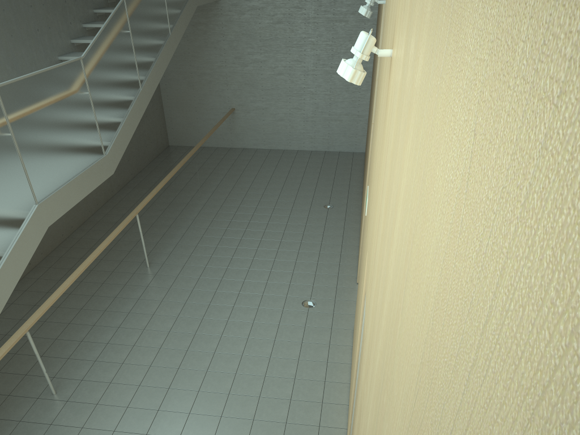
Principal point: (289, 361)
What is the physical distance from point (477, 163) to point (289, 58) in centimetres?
1157

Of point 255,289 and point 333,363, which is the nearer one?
point 333,363

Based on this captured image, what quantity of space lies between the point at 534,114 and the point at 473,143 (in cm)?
14

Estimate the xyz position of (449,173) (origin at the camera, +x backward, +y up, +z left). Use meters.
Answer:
(-0.49, 0.19, -0.16)

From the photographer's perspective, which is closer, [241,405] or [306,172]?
[241,405]

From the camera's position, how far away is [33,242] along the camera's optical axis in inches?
182

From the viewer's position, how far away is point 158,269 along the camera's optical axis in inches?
275

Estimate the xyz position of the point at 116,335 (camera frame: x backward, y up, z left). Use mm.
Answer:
(-5768, 311, 2074)

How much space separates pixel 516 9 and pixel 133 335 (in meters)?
5.83

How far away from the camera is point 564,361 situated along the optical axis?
198mm

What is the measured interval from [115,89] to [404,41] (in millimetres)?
5798

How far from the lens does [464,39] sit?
469 millimetres

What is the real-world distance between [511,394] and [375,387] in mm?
1044

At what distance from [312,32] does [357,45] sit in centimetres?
954

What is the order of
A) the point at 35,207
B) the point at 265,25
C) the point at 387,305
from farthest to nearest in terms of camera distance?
the point at 265,25 → the point at 35,207 → the point at 387,305

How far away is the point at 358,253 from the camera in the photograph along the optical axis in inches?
284

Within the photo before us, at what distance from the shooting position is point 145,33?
6.59m

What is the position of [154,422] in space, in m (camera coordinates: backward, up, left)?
(-4.68, -0.60, 1.32)

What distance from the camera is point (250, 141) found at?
11.3m

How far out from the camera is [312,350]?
18.1ft

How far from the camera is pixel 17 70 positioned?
638cm

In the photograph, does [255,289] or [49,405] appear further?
[255,289]

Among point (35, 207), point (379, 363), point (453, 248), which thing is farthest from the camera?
point (35, 207)
